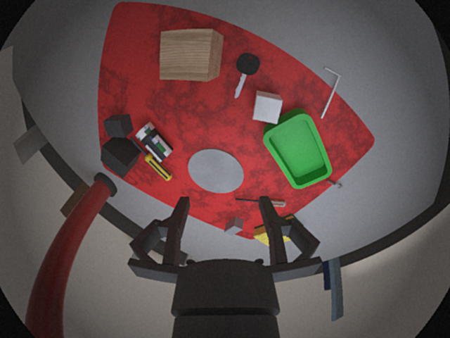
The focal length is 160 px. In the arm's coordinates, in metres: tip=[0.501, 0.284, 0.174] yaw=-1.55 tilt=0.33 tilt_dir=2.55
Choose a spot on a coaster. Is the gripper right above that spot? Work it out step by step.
Coaster: at (216, 170)
Where the gripper would land: (238, 144)
Gap right in the image: about -0.035 m
Gap up in the image: about -0.053 m
Image right, in the arm's axes = (cos(yaw), sin(yaw)) = (cos(-1.55), sin(-1.55)) = (0.021, -1.000)
Image up, in the arm's axes = (-sin(yaw), cos(yaw)) = (1.000, 0.021)
Move = gap right * image right + gap up * image up = -0.035 * (0.021, -1.000) + (-0.053) * (1.000, 0.021) = (-0.054, 0.034) m
Goal = tip + move = (0.501, 0.284) + (-0.054, 0.034) = (0.447, 0.318) m
Length of the move = sqrt((-0.054)^2 + 0.034^2) = 0.064 m
Lined up (within 0.02 m)? 0.064 >= 0.02, so no
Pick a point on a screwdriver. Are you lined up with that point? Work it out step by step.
Screwdriver: at (274, 201)
Where the gripper would land: (238, 144)
Gap right in the image: about 0.077 m
Gap up in the image: about -0.106 m
Image right, in the arm's axes = (cos(yaw), sin(yaw)) = (cos(-1.55), sin(-1.55)) = (0.021, -1.000)
Image up, in the arm's axes = (-sin(yaw), cos(yaw)) = (1.000, 0.021)
Move = gap right * image right + gap up * image up = 0.077 * (0.021, -1.000) + (-0.106) * (1.000, 0.021) = (-0.104, -0.079) m
Goal = tip + move = (0.501, 0.284) + (-0.104, -0.079) = (0.397, 0.205) m
Length of the move = sqrt((-0.104)^2 + (-0.079)^2) = 0.131 m
Lined up (within 0.02 m)? 0.131 >= 0.02, so no
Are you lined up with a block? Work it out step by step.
Block: at (267, 107)
Where the gripper would land: (238, 144)
Gap right in the image: about 0.033 m
Gap up in the image: about 0.071 m
Image right, in the arm's axes = (cos(yaw), sin(yaw)) = (cos(-1.55), sin(-1.55)) = (0.021, -1.000)
Image up, in the arm's axes = (-sin(yaw), cos(yaw)) = (1.000, 0.021)
Move = gap right * image right + gap up * image up = 0.033 * (0.021, -1.000) + 0.071 * (1.000, 0.021) = (0.072, -0.032) m
Goal = tip + move = (0.501, 0.284) + (0.072, -0.032) = (0.573, 0.252) m
Length of the move = sqrt(0.072^2 + (-0.032)^2) = 0.079 m
Lined up (within 0.02 m)? 0.079 >= 0.02, so no
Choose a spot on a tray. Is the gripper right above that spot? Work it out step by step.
Tray: at (297, 148)
Where the gripper would land: (238, 144)
Gap right in the image: about 0.089 m
Gap up in the image: about 0.008 m (measured in the arm's xy plane; from this camera angle, the point appears below the landing spot)
Image right, in the arm's axes = (cos(yaw), sin(yaw)) = (cos(-1.55), sin(-1.55)) = (0.021, -1.000)
Image up, in the arm's axes = (-sin(yaw), cos(yaw)) = (1.000, 0.021)
Move = gap right * image right + gap up * image up = 0.089 * (0.021, -1.000) + 0.008 * (1.000, 0.021) = (0.010, -0.089) m
Goal = tip + move = (0.501, 0.284) + (0.010, -0.089) = (0.511, 0.195) m
Length of the move = sqrt(0.010^2 + (-0.089)^2) = 0.090 m
Lined up (within 0.02 m)? 0.090 >= 0.02, so no
